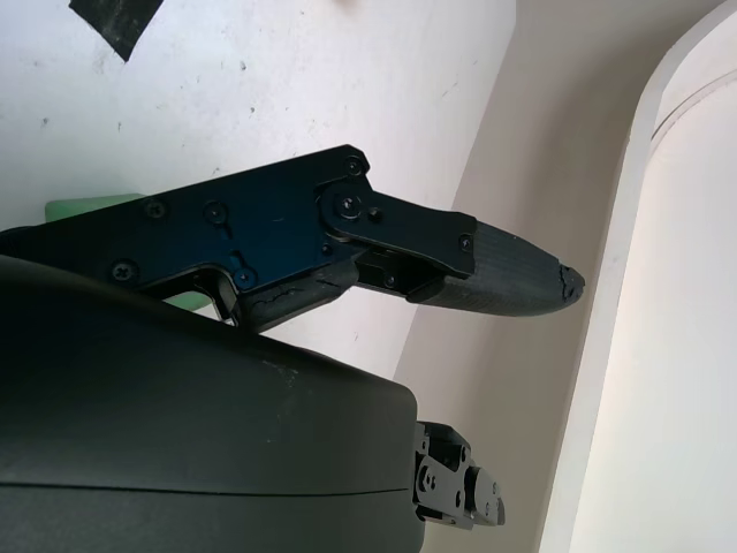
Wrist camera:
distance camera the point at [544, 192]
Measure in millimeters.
about 816 millimeters
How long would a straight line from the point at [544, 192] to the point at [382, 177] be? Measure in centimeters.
about 43.9 centimeters
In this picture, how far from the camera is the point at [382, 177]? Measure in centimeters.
about 49.3 centimeters
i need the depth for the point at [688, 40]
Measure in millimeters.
about 791 millimeters
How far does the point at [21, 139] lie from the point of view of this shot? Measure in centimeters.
about 17.5 centimeters
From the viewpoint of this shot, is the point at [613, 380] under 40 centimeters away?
no
